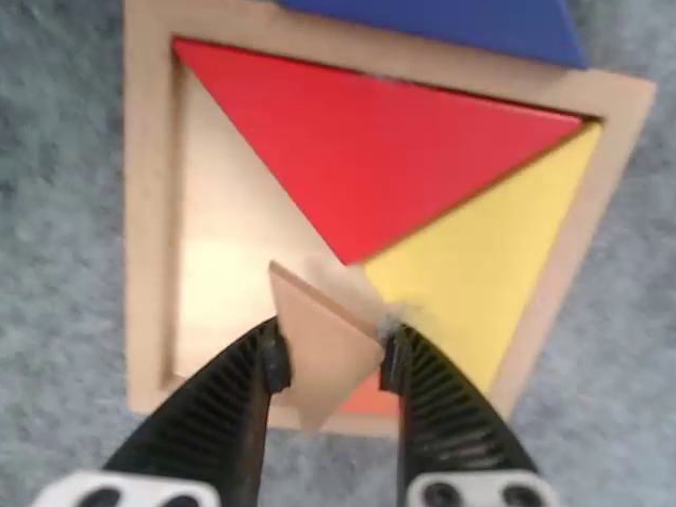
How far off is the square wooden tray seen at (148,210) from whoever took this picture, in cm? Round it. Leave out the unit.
14
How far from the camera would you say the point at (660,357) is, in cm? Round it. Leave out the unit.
19
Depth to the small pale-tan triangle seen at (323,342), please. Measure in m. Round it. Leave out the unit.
0.12
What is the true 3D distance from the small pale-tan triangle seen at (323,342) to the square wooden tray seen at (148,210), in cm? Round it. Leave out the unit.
6
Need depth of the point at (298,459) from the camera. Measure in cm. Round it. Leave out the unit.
19
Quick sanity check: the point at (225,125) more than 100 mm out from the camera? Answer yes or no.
yes
